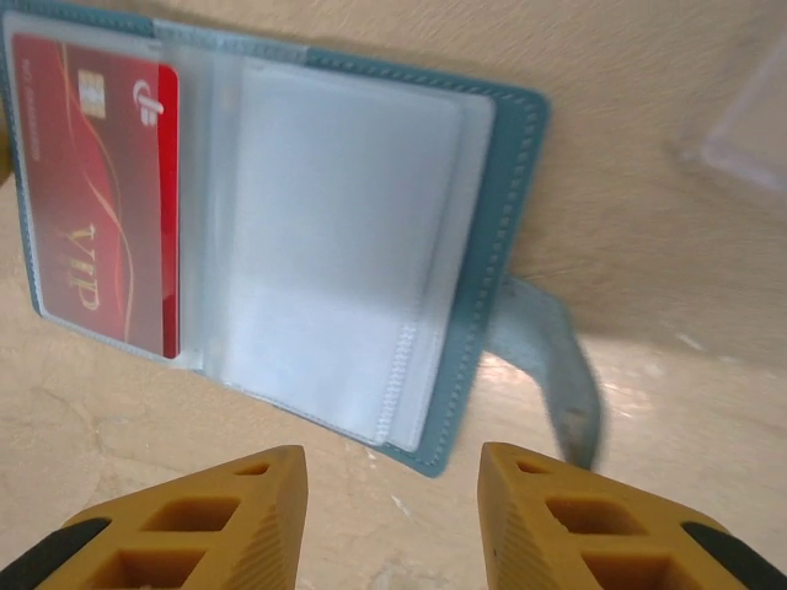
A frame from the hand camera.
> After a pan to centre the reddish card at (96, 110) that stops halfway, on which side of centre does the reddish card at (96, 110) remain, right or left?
left
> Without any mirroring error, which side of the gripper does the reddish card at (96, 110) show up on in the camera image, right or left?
left
